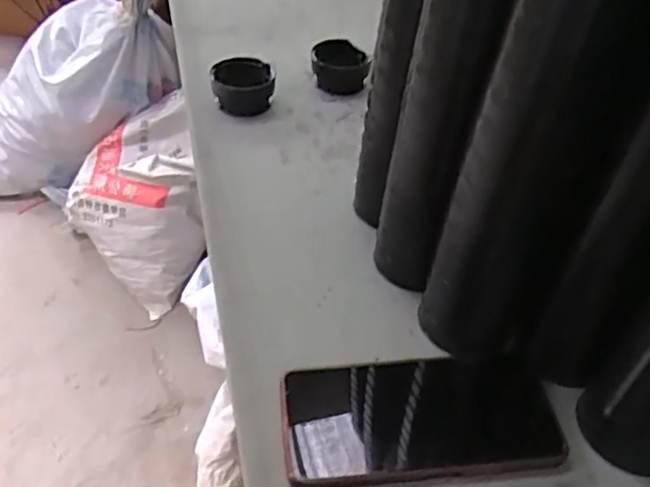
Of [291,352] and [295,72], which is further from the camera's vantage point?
[295,72]

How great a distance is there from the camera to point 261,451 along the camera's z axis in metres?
0.369

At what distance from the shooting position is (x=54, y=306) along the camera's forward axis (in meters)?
1.293

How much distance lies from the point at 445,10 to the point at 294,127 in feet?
0.910

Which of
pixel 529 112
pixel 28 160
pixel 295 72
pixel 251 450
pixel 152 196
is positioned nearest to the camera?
pixel 529 112

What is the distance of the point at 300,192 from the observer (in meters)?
0.547

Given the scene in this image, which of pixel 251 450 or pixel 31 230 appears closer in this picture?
pixel 251 450

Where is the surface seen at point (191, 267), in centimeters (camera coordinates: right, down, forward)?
(-27.1, 4.9, 128.4)

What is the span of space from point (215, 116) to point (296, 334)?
10.90 inches

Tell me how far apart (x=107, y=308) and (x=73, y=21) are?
2.176 ft

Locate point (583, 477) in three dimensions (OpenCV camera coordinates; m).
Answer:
(0.152, 0.137, 0.372)

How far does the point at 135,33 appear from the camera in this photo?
4.274 feet

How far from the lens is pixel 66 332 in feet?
4.118

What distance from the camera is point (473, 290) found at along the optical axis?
0.409 m

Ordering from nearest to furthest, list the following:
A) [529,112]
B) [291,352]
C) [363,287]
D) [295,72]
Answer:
[529,112], [291,352], [363,287], [295,72]

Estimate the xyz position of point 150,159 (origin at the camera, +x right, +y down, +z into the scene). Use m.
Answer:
(-0.342, -0.165, 1.244)

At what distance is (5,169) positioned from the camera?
1.474m

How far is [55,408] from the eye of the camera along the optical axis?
44.96 inches

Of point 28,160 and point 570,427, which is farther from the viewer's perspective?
point 28,160

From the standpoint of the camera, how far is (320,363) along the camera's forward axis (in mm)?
413

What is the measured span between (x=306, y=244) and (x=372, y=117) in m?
0.112

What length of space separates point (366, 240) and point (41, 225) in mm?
1178

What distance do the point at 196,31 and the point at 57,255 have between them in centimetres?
84.7
